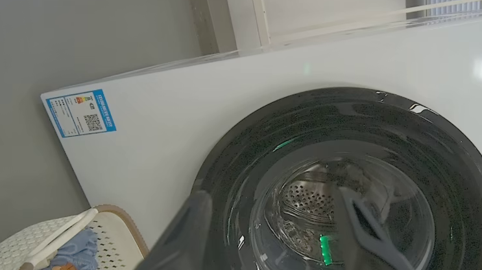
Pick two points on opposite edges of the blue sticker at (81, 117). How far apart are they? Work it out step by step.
True span ≈ 6.3 cm
Opposite edges: (77, 93), (84, 134)
Span in the image = √((84 - 77)² + (134 - 93)²) = 42 px
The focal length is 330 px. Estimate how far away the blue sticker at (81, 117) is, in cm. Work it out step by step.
Distance = focal length × true span / span in the image = 330 × 6.3 / 42 = 49.5 cm
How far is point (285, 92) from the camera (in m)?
0.43
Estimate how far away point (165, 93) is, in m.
0.45
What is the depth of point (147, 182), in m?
0.52
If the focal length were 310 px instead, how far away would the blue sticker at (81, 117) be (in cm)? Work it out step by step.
Distance = focal length × true span / span in the image = 310 × 6.3 / 42 = 46.5 cm
